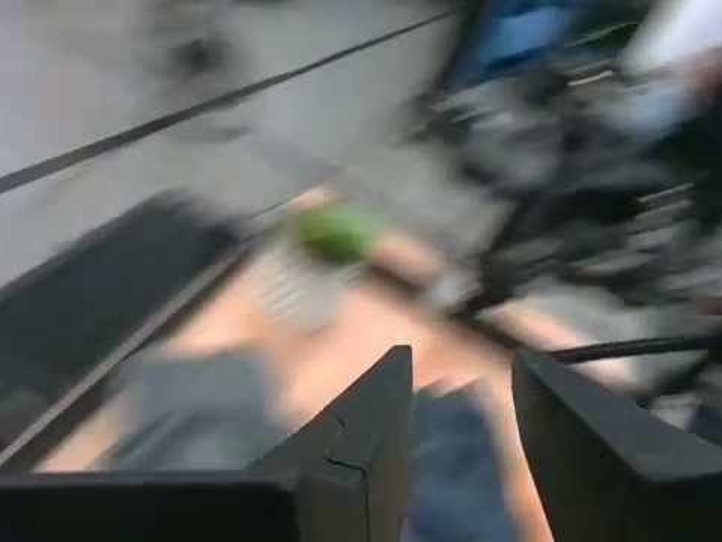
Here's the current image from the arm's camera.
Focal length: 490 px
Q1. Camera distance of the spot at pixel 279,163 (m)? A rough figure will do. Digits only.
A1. 2.7

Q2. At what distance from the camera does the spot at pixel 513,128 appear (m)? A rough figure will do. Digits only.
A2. 1.3

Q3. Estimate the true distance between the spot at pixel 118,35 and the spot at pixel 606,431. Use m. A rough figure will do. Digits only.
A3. 3.7

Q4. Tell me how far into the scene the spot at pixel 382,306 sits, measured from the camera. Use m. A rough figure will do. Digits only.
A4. 0.8

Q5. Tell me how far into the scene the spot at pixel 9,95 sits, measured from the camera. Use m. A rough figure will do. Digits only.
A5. 2.3

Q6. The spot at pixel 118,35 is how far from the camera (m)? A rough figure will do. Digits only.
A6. 3.1

